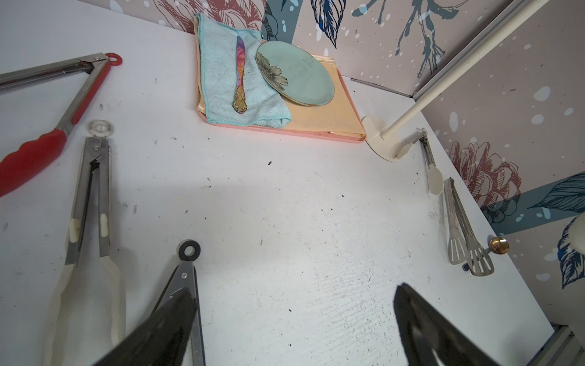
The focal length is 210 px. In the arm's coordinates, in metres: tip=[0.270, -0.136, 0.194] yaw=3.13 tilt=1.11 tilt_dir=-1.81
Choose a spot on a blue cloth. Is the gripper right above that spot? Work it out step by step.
Blue cloth: at (267, 112)
Spot straight below the gripper: (223, 313)
Error right in the image ≈ 0.018 m
Error up in the image ≈ 0.279 m
Image right, in the arm's axes = (cos(yaw), sin(yaw)) = (cos(3.13), sin(3.13)) = (-1.000, 0.012)
Image up, in the arm's axes = (-sin(yaw), cos(yaw)) = (-0.012, -1.000)
Move = error right × image right + error up × image up = 0.018 × (-1.000, 0.012) + 0.279 × (-0.012, -1.000) = (-0.021, -0.279) m
Goal = tip + move = (0.270, -0.136) + (-0.021, -0.279) = (0.249, -0.415) m
Length of the move = √((-0.021)² + (-0.279)²) = 0.280 m
Lined up (within 0.02 m)? 0.280 ≥ 0.02, so no
